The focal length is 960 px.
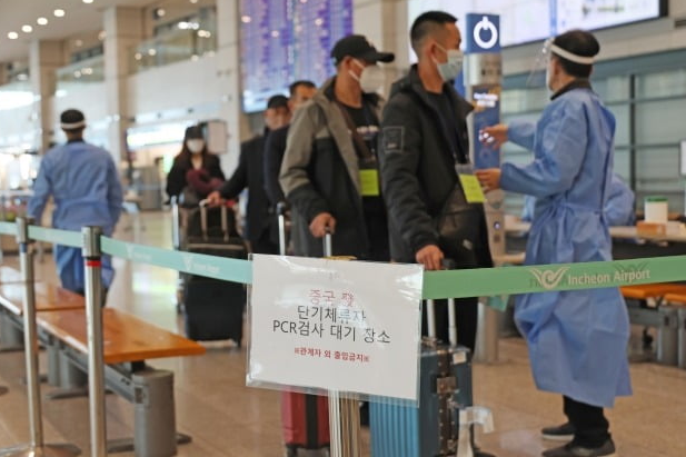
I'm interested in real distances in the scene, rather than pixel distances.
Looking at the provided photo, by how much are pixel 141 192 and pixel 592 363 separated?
76.4ft

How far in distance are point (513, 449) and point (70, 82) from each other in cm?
2650

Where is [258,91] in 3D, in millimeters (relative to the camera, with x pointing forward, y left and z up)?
(17623, 1559, 2523)

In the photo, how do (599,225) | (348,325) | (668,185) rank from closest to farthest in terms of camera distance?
(348,325) → (599,225) → (668,185)

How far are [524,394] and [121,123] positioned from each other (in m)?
21.2

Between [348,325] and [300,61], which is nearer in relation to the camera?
[348,325]

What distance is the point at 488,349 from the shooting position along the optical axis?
570 cm

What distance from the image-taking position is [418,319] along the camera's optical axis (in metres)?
1.83

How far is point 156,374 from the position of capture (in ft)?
13.1

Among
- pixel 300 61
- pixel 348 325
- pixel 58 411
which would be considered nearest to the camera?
pixel 348 325

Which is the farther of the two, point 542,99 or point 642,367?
point 542,99

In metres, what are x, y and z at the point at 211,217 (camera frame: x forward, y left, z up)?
(6.29, 0.86, 0.07)

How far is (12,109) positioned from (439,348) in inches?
1305

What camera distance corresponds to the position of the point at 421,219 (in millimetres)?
3338

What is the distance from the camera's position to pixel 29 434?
171 inches

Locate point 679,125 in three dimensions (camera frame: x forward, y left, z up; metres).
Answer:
(10.17, -3.59, 1.10)

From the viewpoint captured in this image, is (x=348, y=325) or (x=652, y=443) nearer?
(x=348, y=325)

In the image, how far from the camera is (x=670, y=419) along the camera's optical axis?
4337 millimetres

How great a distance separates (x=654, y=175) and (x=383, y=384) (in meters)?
9.28

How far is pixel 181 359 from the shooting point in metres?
6.00

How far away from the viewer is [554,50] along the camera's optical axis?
3.62 m

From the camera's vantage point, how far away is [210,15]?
65.3ft

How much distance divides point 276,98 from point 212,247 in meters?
1.19
